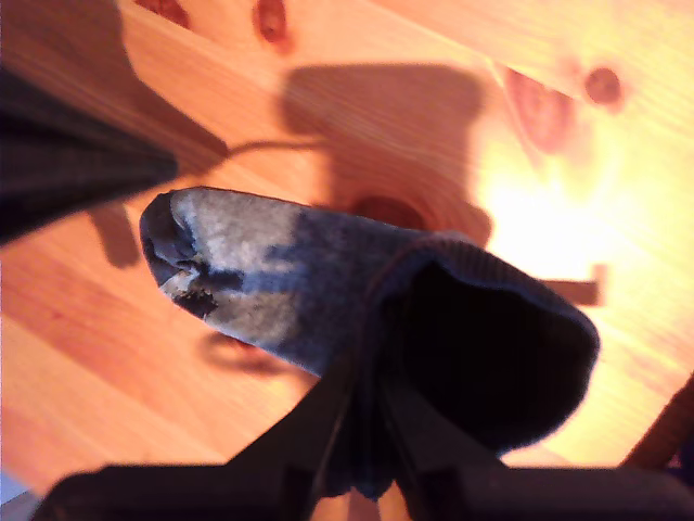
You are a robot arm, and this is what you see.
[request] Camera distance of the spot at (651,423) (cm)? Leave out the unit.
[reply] 21.7
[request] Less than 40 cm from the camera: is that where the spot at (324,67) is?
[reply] Yes
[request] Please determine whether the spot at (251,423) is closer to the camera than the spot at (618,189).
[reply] No
